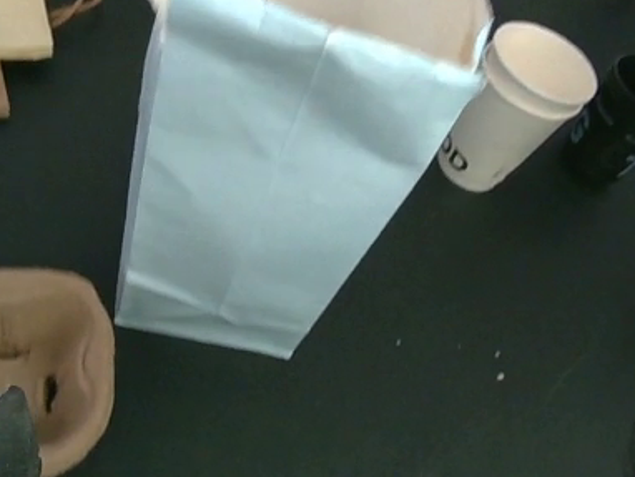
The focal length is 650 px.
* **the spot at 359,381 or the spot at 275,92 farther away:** spot at 359,381
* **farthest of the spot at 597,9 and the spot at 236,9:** spot at 597,9
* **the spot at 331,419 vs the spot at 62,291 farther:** spot at 331,419
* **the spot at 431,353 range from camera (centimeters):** 46
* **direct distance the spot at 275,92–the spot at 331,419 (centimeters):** 25
